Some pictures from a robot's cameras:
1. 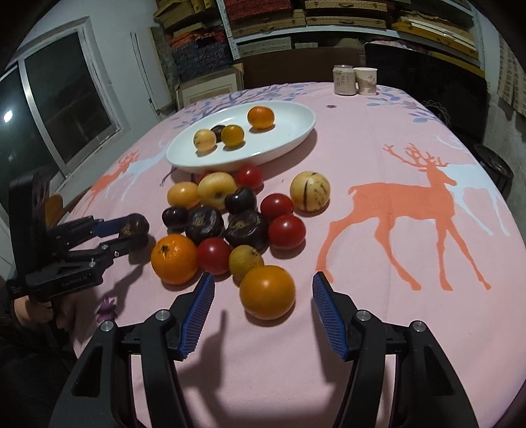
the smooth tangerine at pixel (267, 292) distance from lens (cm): 11.9
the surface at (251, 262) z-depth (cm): 14.8
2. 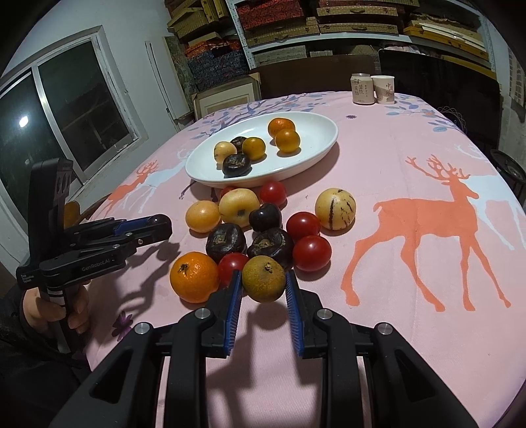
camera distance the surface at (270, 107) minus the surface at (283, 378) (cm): 48.0
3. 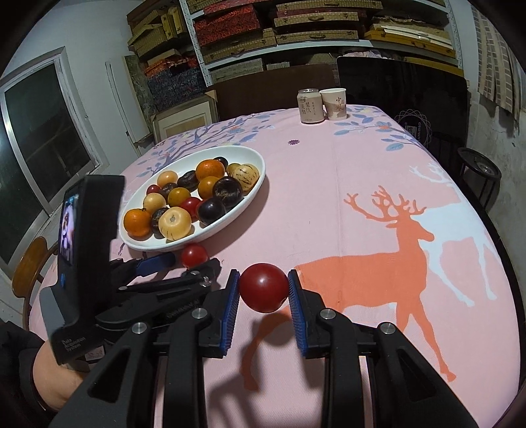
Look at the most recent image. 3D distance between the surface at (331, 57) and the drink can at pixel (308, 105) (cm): 102.0
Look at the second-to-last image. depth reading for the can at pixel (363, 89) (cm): 40.9
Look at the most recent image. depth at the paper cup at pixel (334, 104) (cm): 42.8
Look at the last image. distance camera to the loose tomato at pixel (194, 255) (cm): 20.5
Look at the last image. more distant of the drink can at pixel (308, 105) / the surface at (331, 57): surface at (331, 57)
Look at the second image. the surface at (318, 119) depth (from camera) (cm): 32.5
